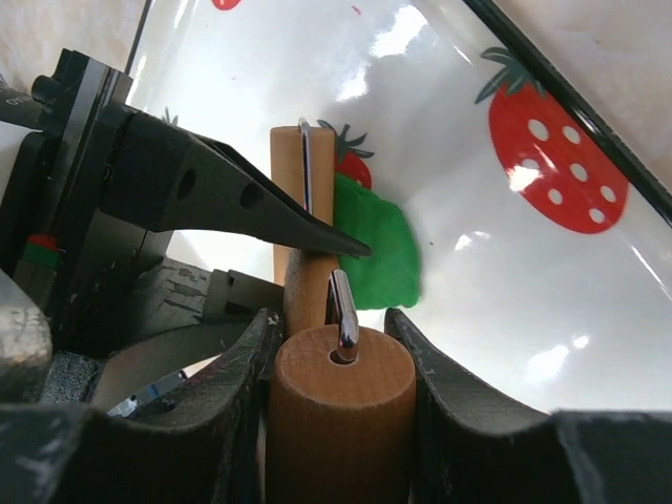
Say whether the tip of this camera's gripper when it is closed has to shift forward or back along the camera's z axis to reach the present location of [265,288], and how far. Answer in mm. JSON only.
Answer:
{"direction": "forward", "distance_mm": 38}

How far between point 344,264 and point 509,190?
0.310 feet

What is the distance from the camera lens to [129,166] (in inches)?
3.85

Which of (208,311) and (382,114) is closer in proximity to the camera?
(208,311)

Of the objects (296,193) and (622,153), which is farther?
(296,193)

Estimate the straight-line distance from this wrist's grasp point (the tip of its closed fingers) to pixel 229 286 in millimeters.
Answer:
54

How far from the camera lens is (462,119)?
7.49 inches

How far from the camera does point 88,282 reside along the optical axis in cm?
11.1

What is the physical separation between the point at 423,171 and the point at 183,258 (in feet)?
0.717

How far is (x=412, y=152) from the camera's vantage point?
0.688 feet

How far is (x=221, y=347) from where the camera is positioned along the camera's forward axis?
0.160 m

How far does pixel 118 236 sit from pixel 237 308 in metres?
0.056

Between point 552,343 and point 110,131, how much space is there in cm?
18.3

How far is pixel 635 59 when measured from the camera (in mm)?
148

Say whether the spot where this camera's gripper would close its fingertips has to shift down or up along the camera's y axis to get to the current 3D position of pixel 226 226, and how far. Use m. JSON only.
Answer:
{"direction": "up", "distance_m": 0.029}

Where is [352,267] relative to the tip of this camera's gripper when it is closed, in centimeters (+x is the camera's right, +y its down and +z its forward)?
(0.7, -1.3, 9.5)

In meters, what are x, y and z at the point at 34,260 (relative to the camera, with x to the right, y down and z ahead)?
(-0.063, 0.002, 0.097)

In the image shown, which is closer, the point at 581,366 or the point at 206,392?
the point at 206,392

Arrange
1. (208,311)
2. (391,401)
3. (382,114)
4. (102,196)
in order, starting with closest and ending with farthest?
(391,401), (102,196), (208,311), (382,114)

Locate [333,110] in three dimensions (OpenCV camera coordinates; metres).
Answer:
(-0.001, -0.071, 0.230)

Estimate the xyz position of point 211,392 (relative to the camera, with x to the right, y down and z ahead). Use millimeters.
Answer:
(-21, 24, 78)

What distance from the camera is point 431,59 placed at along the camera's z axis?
192 mm

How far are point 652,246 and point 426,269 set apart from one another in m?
0.095

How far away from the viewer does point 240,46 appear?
257 mm

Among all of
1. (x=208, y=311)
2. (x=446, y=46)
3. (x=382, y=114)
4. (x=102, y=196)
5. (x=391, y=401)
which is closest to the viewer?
(x=391, y=401)

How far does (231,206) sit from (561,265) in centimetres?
13.3

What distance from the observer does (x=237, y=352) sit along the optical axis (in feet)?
0.346
